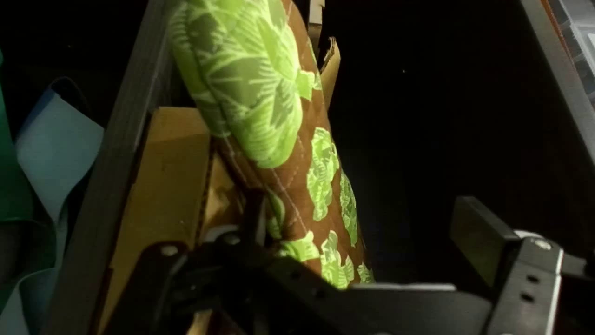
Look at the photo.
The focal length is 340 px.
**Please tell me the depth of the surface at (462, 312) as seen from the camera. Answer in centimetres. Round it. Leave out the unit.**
9

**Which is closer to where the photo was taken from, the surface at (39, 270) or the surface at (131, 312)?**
surface at (131, 312)

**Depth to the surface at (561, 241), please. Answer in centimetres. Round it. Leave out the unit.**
30

